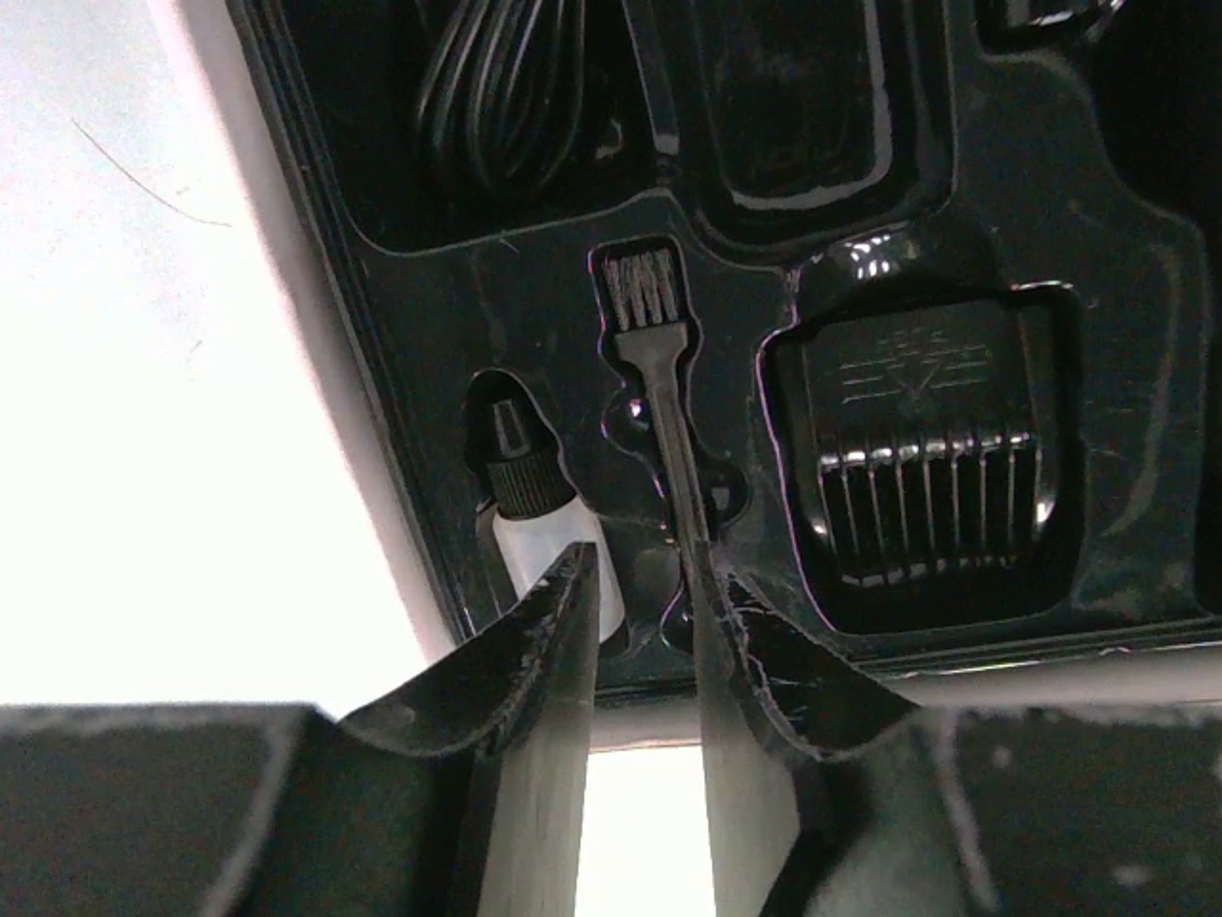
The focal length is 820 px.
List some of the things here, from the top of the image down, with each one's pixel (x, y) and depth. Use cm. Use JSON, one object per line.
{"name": "coiled black cable", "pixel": [499, 109], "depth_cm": 15.0}
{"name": "black cleaning brush", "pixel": [642, 285], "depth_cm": 14.0}
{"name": "black clipper comb", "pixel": [923, 444], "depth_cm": 15.0}
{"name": "small white bottle", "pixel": [537, 512], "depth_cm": 15.9}

